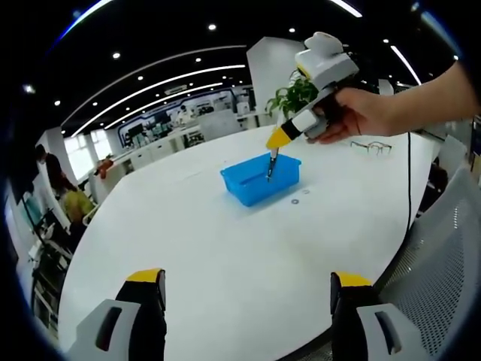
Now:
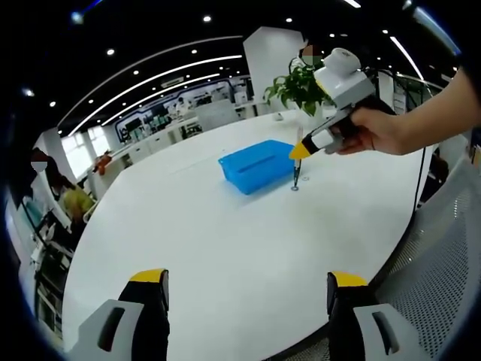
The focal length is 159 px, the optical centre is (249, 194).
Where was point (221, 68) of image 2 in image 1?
[224, 77]
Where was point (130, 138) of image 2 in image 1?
[132, 144]
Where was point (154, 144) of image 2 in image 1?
[156, 151]
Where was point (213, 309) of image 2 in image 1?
[213, 317]
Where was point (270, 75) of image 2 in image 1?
[273, 86]
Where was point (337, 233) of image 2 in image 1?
[336, 245]
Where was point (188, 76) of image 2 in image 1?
[191, 84]
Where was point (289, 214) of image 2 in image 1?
[290, 226]
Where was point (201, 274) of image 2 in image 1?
[202, 282]
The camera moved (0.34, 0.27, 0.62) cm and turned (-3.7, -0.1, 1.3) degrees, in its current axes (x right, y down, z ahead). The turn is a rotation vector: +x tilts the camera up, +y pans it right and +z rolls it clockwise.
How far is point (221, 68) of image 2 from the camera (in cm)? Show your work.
Same point in image 1: (224, 77)
Lens distortion: too large to triangulate
Depth by eye ≈ 382.7 cm
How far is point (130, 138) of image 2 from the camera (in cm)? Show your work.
Same point in image 1: (132, 144)
Lens distortion: too large to triangulate
Depth by eye ≈ 393.0 cm
